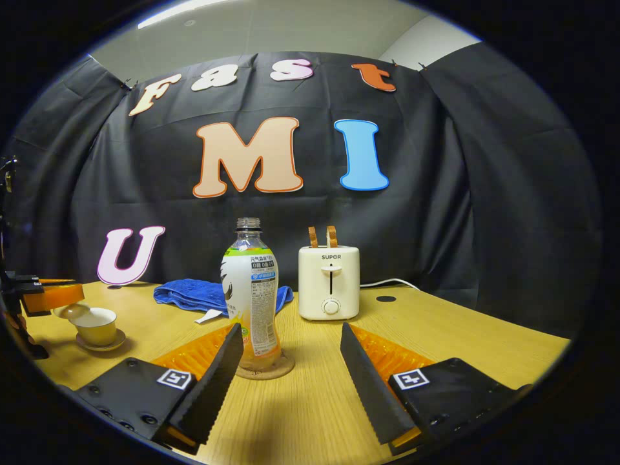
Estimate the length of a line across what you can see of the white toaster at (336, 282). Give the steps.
True size ≈ 13.3 cm
Edges: (298, 282), (360, 282)
Size in pixels = 360 - 298 = 62 px
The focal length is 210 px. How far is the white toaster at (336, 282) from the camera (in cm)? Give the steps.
Depth = focal length · true size / size in pixels = 210 · 13.3 / 62 = 45.0 cm
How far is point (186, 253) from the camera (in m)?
0.762
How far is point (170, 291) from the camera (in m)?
0.507
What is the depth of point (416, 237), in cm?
68.6
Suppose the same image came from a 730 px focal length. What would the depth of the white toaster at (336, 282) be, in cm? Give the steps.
Depth = focal length · true size / size in pixels = 730 · 13.3 / 62 = 156.6 cm
